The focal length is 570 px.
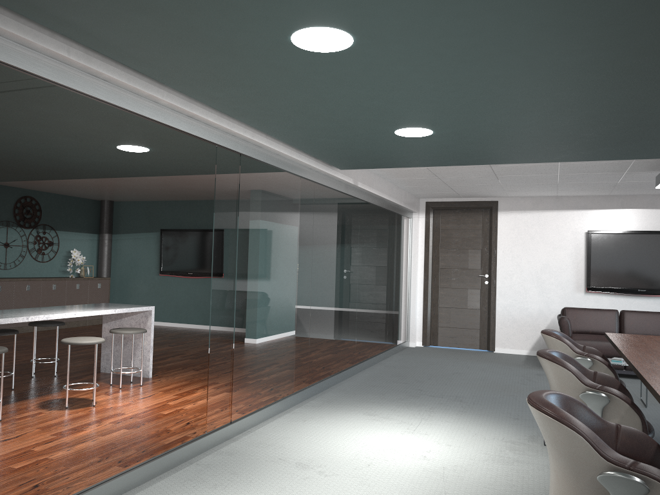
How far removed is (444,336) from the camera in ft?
27.4

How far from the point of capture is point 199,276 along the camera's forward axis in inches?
385

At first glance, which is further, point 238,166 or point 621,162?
point 621,162

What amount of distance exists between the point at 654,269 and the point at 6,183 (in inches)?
358

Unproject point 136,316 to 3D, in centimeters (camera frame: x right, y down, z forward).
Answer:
(-191, 69, 566)

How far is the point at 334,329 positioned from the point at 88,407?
89.0 inches

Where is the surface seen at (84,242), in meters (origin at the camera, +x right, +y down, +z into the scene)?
(-4.39, -0.09, 10.22)

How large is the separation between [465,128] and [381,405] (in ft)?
7.92

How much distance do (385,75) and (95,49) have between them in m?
1.27

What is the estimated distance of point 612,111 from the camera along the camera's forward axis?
3106 mm

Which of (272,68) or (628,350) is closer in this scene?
(272,68)

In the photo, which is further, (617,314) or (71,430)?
(617,314)

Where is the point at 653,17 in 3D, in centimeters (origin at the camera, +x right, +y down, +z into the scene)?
(111, -79, 197)

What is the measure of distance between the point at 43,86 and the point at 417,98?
195 cm

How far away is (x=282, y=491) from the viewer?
289 centimetres

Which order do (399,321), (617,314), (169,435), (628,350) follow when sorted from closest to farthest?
(628,350), (169,435), (617,314), (399,321)

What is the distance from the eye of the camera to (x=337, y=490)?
115 inches

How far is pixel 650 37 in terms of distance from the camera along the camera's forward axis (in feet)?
7.00

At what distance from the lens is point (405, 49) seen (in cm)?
233

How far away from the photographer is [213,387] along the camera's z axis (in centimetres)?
357

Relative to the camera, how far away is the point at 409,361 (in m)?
7.02

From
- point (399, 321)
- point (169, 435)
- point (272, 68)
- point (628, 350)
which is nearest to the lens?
point (272, 68)

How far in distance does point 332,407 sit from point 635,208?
17.1 ft
